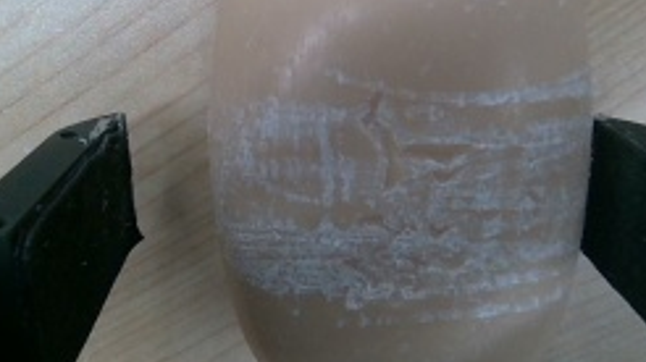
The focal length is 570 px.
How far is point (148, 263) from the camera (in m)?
0.113
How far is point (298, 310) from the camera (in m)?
0.077
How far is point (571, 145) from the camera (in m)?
0.073
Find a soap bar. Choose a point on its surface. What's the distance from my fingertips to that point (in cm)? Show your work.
Where the fingertips would meet: at (347, 149), depth: about 11.2 cm
Soap bar: at (400, 114), depth: about 6.8 cm
Ahead = object depth - fingertip depth = 6.8 - 11.2 = -4.4 cm
Right of the fingertips: about 0.2 cm
Down from the fingertips: about -0.5 cm
Distance = sqrt(ahead^2 + right^2 + down^2) = sqrt((-4.4)^2 + 0.2^2 + (-0.5)^2) = 4.4 cm
